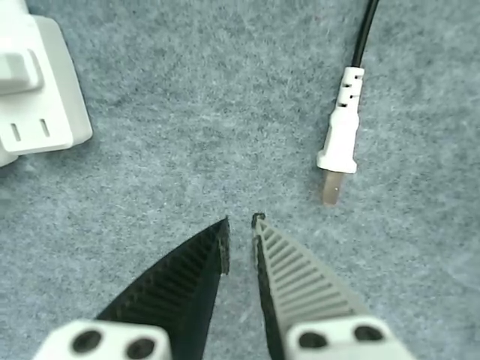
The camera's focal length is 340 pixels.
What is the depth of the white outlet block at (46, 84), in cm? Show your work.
Physical size: about 4.9 cm
Opposite edges: (46, 18), (46, 151)
Apparent size = 151 - 18 = 133 px
Depth = focal length * physical size / apparent size = 340 * 4.9 / 133 = 12.5 cm
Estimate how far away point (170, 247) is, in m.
0.171
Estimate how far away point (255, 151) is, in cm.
14.8
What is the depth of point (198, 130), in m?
0.146
